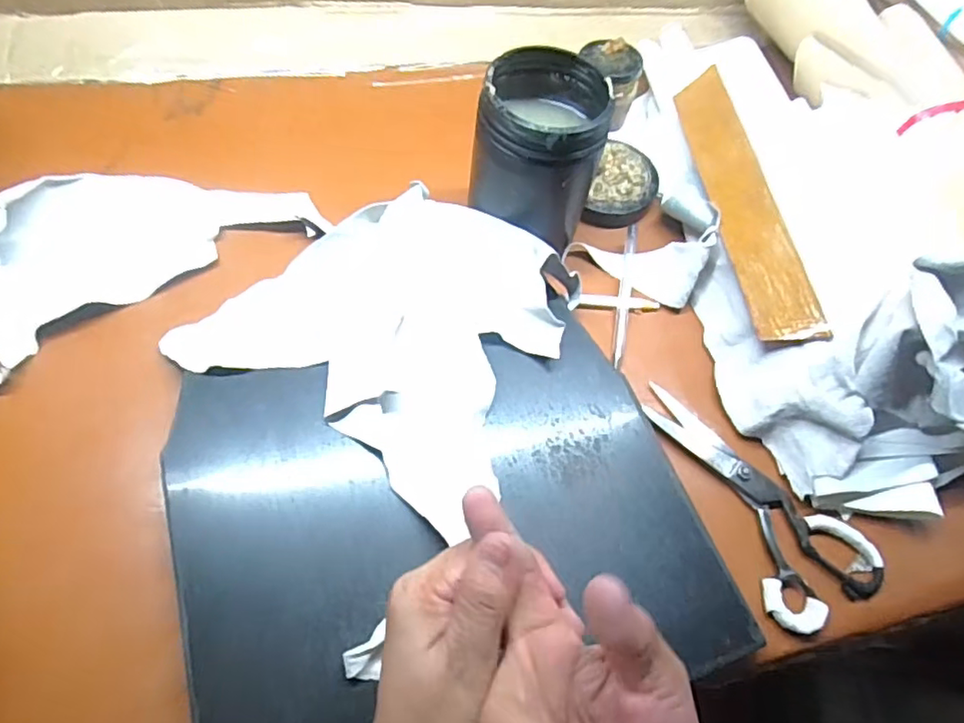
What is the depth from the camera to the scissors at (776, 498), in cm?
42.7
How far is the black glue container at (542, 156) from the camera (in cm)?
45.8
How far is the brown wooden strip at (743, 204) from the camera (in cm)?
46.8
